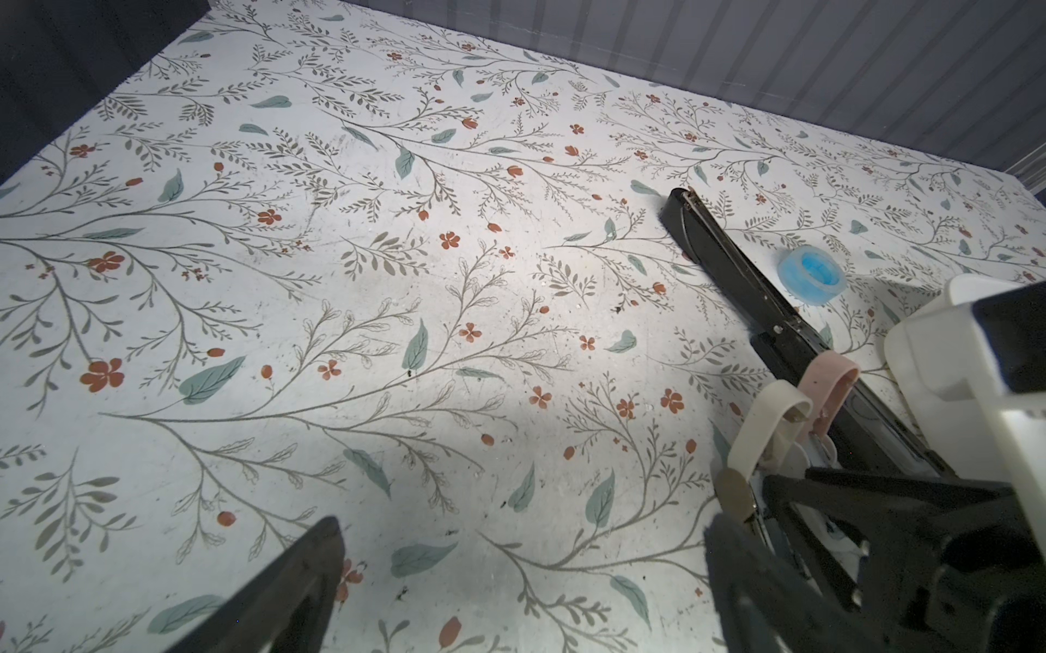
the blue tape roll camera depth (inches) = 13.6
